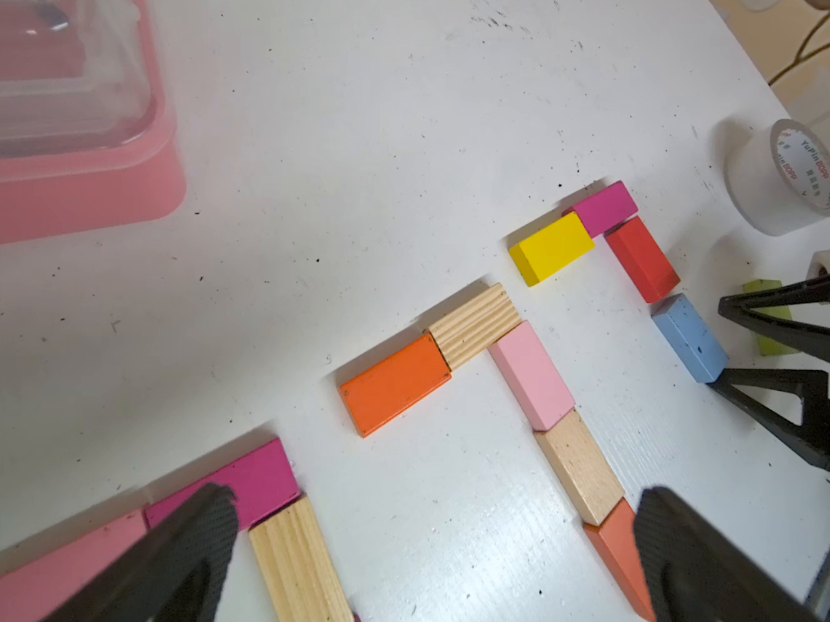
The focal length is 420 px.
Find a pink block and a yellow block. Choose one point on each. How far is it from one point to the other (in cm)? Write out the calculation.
Pink block: pixel (521, 358), depth ~ 26.5 cm
Yellow block: pixel (562, 241), depth ~ 30.4 cm
Gap in the image plane ~ 8.1 cm
Depth gap = 30.4 - 26.5 = 3.9 cm
Distance = sqrt(gap in the image plane**2 + depth gap**2) = sqrt(8.1**2 + 3.9**2) = 9.0 cm
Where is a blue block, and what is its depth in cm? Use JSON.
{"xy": [679, 321], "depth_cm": 32.2}
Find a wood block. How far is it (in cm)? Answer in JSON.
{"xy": [313, 609], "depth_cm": 19.3}
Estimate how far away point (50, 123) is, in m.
0.153
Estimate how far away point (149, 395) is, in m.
0.209
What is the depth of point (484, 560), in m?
0.237
